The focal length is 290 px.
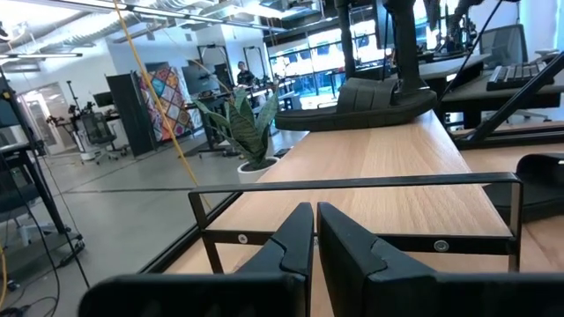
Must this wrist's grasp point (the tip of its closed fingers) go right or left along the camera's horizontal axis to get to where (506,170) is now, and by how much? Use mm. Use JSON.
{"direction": "right", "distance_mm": 414}

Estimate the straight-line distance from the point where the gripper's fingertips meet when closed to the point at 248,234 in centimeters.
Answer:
10.6

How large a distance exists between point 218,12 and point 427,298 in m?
5.379

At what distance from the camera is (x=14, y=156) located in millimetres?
1991

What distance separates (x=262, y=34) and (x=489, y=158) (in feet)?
15.022

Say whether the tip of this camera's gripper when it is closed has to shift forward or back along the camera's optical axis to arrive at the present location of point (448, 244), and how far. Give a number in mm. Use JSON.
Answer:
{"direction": "forward", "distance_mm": 47}

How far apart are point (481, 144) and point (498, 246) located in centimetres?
62.6

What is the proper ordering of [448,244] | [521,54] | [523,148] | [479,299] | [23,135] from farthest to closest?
[521,54], [23,135], [523,148], [448,244], [479,299]

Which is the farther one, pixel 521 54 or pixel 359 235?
pixel 521 54

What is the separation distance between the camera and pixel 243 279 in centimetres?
3.4

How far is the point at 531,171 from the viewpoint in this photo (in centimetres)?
44.9

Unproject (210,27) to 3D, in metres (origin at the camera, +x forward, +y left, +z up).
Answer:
(4.729, 1.234, 2.230)

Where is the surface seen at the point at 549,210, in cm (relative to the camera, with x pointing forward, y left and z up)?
(37.9, -35.6, -6.5)

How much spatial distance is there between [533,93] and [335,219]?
30.03 inches

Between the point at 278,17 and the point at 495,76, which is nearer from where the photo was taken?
the point at 495,76

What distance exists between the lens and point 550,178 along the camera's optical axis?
42.3cm

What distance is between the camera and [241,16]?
15.184ft

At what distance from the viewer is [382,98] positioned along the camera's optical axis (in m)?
0.442

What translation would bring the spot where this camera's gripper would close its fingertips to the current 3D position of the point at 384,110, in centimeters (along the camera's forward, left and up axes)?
(31.5, -13.9, 9.5)

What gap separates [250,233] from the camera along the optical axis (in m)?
0.203

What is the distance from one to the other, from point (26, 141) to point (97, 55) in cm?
316.7

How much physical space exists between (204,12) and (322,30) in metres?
2.012

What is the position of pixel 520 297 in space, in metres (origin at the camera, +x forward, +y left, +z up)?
(0.035, -0.029, -0.017)

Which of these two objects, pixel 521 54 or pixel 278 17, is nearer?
pixel 521 54

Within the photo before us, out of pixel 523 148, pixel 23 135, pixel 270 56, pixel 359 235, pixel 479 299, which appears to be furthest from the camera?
pixel 270 56

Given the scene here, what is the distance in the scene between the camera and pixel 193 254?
0.463m

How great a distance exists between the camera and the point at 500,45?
335.9 centimetres
